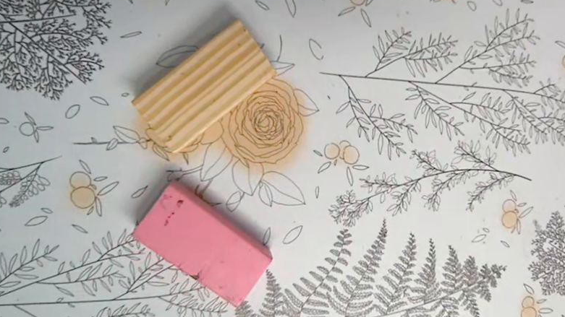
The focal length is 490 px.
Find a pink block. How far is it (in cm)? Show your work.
Position in the image: (187, 232)
Edge pixels: (153, 208), (257, 280)
Apparent span = sqrt((257 - 153)**2 + (280 - 208)**2) = 126 px
Actual span ~ 5.9 cm
Depth = focal length * actual span / apparent span = 490 * 5.9 / 126 = 22.9 cm
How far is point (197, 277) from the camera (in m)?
0.233
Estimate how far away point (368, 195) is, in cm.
26.5
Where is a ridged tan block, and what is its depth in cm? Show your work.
Position in the image: (226, 70)
Edge pixels: (147, 134), (259, 46)
Apparent span = sqrt((259 - 147)**2 + (134 - 46)**2) = 142 px
Actual span ~ 6.3 cm
Depth = focal length * actual span / apparent span = 490 * 6.3 / 142 = 21.7 cm
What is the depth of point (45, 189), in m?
0.224
